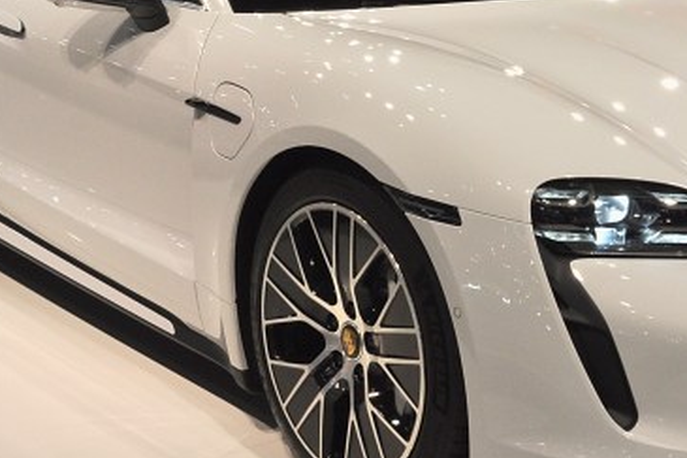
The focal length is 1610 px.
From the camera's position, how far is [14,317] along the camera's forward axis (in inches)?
161

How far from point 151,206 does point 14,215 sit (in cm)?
71

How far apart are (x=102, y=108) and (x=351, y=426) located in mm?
928

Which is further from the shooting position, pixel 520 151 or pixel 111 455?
pixel 111 455

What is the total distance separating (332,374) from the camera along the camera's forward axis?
2.90 m

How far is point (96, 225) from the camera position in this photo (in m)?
3.49

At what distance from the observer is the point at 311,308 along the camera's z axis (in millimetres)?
2901

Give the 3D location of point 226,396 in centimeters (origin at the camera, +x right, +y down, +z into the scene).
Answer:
(-25, 36, 354)

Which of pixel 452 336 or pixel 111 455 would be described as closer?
pixel 452 336

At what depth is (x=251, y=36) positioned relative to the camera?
3.01 meters

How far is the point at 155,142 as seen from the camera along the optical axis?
322 centimetres

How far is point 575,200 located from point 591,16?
733 mm

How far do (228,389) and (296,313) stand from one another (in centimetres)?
69

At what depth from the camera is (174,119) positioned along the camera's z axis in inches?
124

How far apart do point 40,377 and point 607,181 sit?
5.52 feet

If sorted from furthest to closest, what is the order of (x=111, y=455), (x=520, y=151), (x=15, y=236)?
(x=15, y=236)
(x=111, y=455)
(x=520, y=151)

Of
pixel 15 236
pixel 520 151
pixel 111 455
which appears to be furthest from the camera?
pixel 15 236

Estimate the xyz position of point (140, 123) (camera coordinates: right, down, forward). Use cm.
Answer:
(-40, -21, 325)

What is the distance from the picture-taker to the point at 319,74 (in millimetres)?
2817

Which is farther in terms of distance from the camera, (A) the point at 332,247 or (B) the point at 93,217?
(B) the point at 93,217

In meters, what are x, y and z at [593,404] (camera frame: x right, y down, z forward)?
(0.37, 0.26, 2.39)

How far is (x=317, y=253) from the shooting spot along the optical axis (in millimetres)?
2877

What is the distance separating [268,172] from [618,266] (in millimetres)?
800
